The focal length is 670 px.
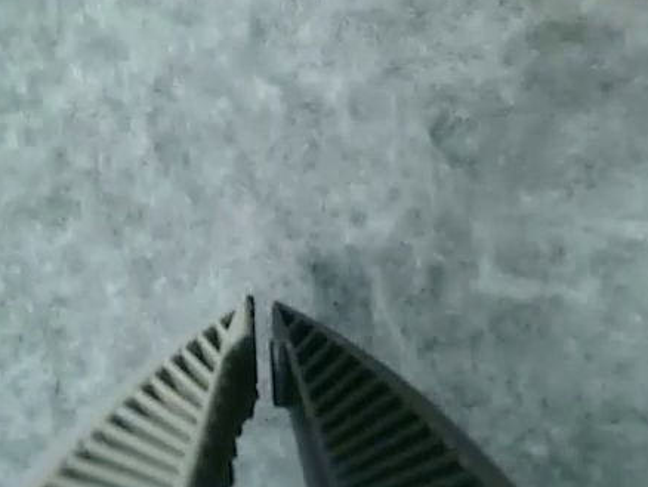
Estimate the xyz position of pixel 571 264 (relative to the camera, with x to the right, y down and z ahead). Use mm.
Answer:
(55, 5, 149)

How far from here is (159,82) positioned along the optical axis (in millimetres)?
162

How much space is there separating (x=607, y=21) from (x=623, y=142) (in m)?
0.030

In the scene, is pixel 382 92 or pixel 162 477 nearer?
pixel 162 477

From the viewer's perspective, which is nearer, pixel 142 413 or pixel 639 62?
pixel 142 413

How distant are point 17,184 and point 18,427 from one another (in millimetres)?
56

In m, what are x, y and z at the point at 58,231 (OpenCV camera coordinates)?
(-0.062, -0.003, 0.156)

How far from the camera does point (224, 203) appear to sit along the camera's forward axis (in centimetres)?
15.5

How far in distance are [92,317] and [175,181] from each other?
36 mm

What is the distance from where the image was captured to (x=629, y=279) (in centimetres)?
14.8

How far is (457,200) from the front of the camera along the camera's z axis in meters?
0.153

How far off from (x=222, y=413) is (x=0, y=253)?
3.26 inches

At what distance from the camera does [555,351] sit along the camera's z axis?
146 mm

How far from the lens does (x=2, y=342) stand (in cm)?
15.2

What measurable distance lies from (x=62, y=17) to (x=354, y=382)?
121mm

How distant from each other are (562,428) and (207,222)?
0.297 ft

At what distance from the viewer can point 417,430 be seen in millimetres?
94

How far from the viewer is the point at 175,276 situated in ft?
0.501

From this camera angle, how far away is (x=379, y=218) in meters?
0.153

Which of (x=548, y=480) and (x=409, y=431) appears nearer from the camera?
(x=409, y=431)

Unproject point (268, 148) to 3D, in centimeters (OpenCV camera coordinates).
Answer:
(-1.3, -2.2, 15.7)
